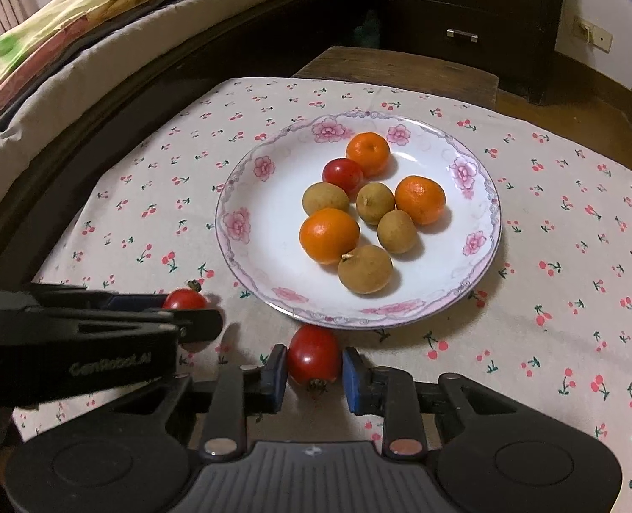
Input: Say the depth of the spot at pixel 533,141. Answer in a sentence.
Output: The depth at the spot at pixel 533,141 is 245 millimeters.
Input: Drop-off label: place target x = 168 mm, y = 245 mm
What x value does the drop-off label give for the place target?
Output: The label gives an x value of 168 mm.
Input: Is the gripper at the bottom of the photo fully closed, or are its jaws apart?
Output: Its jaws are partly open, with a small red fruit between them.
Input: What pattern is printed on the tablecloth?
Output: small red cherries
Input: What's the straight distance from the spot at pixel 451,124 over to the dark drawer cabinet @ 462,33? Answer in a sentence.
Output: The distance of the spot at pixel 451,124 from the dark drawer cabinet @ 462,33 is about 731 millimeters.
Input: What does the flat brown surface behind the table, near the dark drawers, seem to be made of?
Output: It seems to be made of wood.
